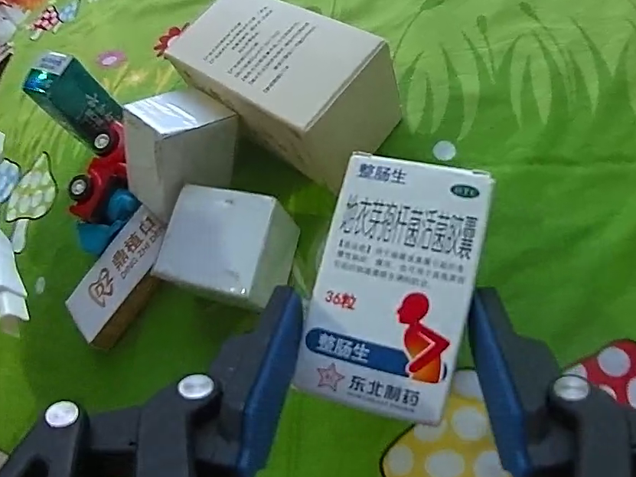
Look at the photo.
**Question:** Hey, how wide's the white medicine box?
**Answer:** ~4.0 cm

**Question:** I need the length of the white medicine box.
**Answer:** ~6.6 cm

**Question:** what depth is the green cartoon worktop at
**Answer:** ~21.8 cm

